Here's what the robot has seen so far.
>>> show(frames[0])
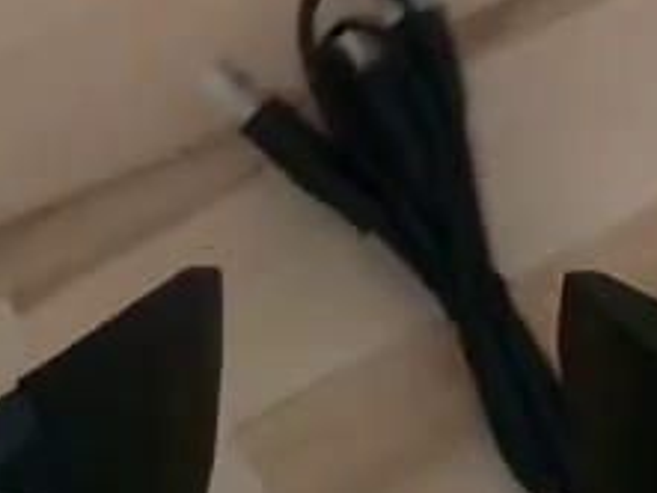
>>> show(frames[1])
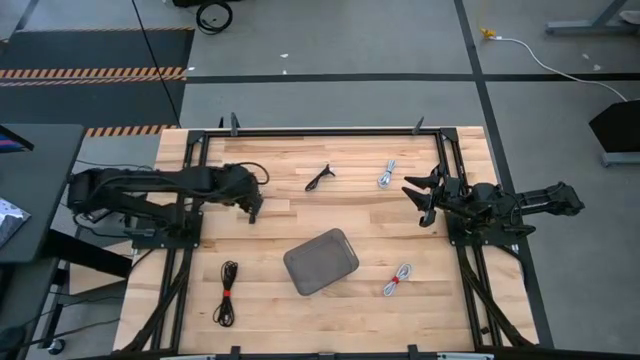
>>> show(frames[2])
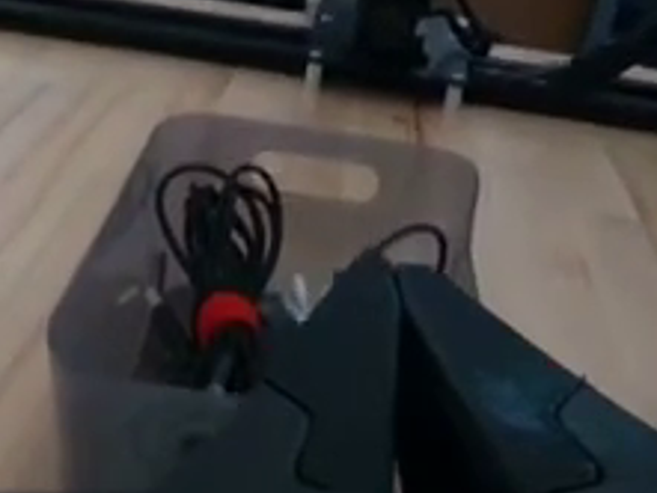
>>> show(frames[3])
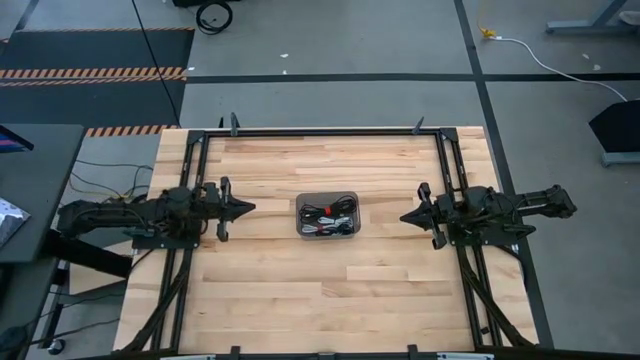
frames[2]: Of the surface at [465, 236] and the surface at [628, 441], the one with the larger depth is the surface at [465, 236].
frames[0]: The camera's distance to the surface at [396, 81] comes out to 183 mm.
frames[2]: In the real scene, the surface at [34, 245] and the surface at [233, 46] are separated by 333 mm, point to point.
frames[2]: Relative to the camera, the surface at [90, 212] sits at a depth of 499 mm.
